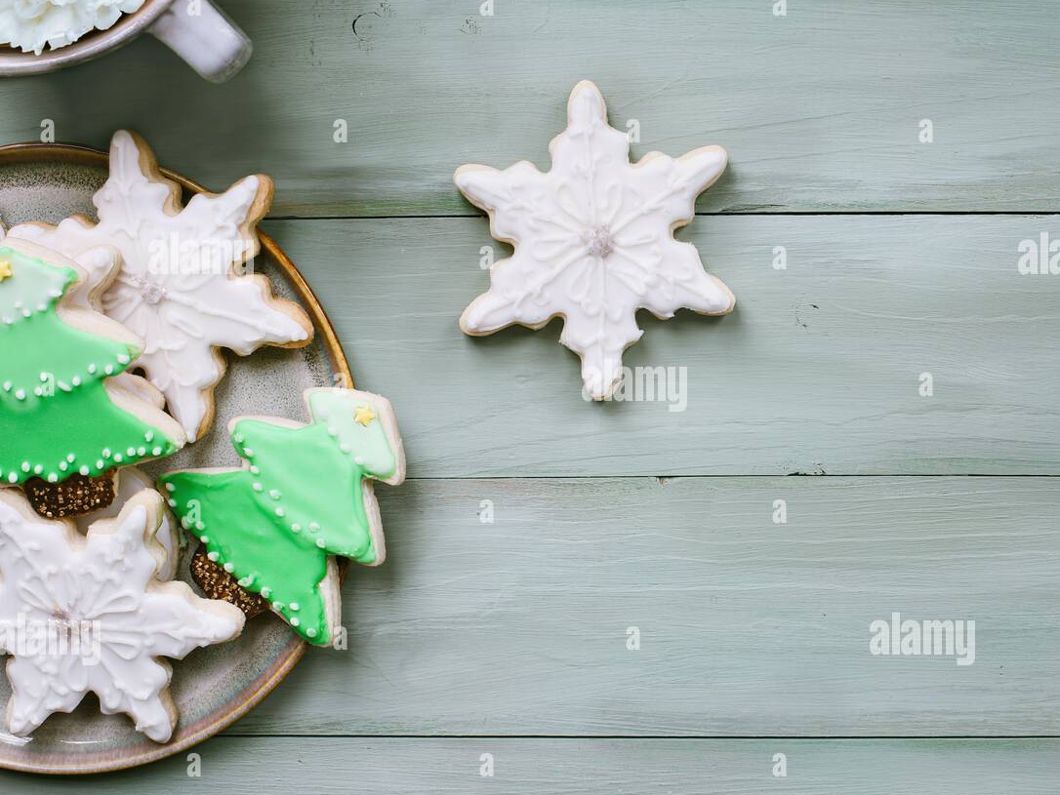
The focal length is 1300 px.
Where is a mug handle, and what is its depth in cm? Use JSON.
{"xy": [203, 36], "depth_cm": 34.7}
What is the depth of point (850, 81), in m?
0.407
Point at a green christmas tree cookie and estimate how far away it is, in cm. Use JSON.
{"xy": [297, 503], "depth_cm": 38.4}
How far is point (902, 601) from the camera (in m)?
0.416
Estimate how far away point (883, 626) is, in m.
0.416
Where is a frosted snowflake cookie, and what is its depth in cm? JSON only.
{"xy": [594, 239], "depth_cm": 39.1}
